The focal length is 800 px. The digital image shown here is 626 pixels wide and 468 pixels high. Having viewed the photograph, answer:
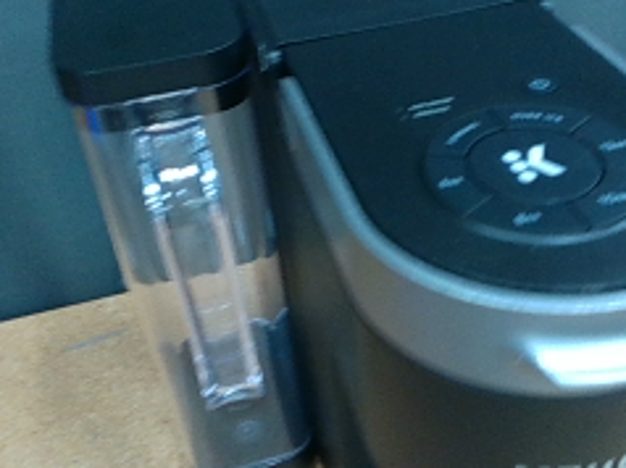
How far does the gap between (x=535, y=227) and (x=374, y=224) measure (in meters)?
0.043

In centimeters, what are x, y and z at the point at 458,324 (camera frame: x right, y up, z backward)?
(3.8, -2.3, -20.7)

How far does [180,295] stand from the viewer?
331 millimetres

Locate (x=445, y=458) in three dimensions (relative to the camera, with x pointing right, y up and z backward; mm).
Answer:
(41, -69, -251)

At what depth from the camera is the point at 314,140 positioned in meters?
0.258

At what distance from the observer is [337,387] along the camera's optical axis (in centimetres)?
34.0

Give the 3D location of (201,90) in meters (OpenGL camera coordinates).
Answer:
(-0.044, 0.057, -0.319)

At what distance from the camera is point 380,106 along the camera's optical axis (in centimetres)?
27.0

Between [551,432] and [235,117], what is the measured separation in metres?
0.180

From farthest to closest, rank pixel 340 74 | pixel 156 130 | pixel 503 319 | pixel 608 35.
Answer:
pixel 608 35 > pixel 156 130 > pixel 340 74 > pixel 503 319

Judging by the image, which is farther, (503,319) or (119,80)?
(119,80)

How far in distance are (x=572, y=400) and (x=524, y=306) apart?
0.124 ft

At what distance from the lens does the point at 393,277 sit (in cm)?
21.3

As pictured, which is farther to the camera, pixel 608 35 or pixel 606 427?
pixel 608 35

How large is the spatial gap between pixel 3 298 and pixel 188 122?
0.379 meters

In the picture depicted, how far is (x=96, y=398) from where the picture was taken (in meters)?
0.577

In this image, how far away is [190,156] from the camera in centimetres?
31.5

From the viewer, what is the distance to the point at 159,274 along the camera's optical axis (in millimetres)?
366

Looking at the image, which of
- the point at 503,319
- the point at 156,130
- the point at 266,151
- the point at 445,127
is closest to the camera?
the point at 503,319

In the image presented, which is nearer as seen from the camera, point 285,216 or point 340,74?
point 340,74

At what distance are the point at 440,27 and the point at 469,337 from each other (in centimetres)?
14.9

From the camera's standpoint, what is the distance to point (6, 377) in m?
0.599

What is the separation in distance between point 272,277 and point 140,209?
9.1 centimetres
